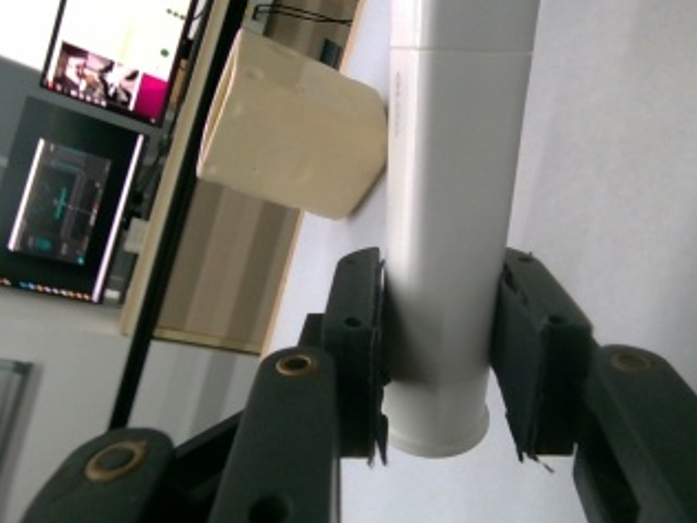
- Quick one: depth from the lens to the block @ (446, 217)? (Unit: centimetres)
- Estimated at 8.3 centimetres.
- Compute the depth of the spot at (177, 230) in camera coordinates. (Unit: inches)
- I'd say 43.2 inches.
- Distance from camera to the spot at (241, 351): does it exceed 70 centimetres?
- yes
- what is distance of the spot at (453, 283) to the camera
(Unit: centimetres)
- I'd estimate 8.6 centimetres.
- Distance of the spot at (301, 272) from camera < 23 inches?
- yes
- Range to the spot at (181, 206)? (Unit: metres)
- 1.095 metres.
